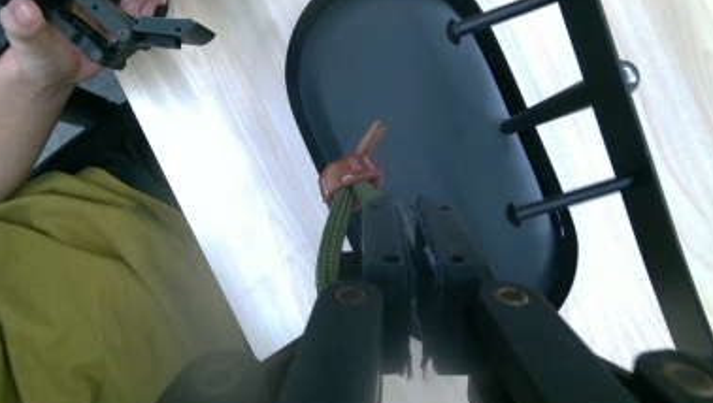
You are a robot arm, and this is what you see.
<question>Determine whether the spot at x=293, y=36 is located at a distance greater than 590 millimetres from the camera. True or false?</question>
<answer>False.</answer>
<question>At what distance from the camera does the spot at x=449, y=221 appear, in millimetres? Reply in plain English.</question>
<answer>Relative to the camera, the spot at x=449, y=221 sits at a depth of 92 millimetres.</answer>
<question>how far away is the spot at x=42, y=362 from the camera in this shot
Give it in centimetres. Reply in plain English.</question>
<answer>The z-distance from the camera to the spot at x=42, y=362 is 37.6 centimetres.</answer>
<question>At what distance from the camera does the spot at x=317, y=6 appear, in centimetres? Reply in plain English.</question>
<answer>The range from the camera to the spot at x=317, y=6 is 31.0 centimetres.</answer>
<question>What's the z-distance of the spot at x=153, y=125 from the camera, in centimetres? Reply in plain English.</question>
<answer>The depth of the spot at x=153, y=125 is 35.3 centimetres.</answer>
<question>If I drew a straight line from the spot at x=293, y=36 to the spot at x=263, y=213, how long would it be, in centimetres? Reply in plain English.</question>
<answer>A straight line from the spot at x=293, y=36 to the spot at x=263, y=213 would be 14.3 centimetres long.</answer>
